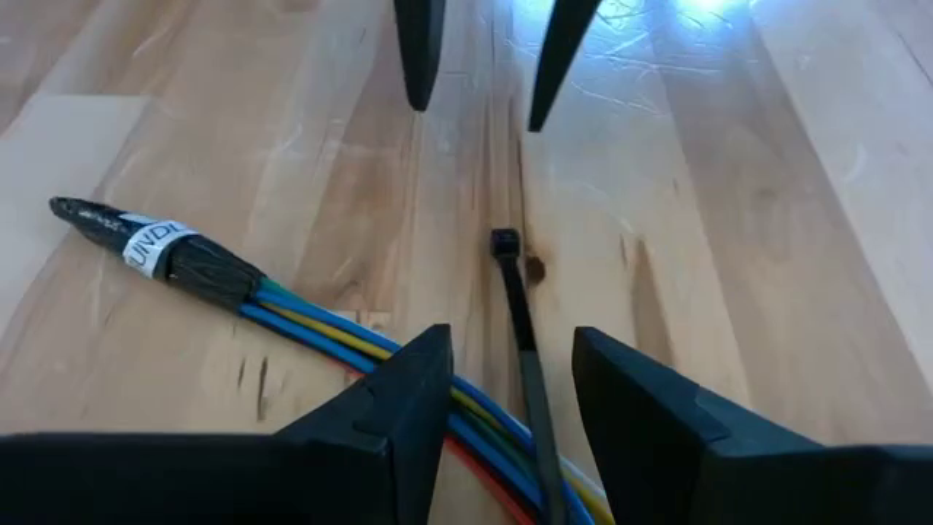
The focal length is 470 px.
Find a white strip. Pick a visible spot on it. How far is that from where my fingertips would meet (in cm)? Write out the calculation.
Where the fingertips would meet: at (514, 350), depth: about 11.0 cm
White strip: at (164, 232), depth: about 12.0 cm
Forward = object depth - fingertip depth = 12.0 - 11.0 = 1.0 cm
Right of the fingertips: about -8.9 cm
Down from the fingertips: about -2.8 cm
Straight-line distance = sqrt(forward^2 + right^2 + down^2) = sqrt(1.0^2 + (-8.9)^2 + (-2.8)^2) = 9.4 cm
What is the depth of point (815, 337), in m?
0.121
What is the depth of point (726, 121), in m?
0.162
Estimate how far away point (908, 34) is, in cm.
18.9
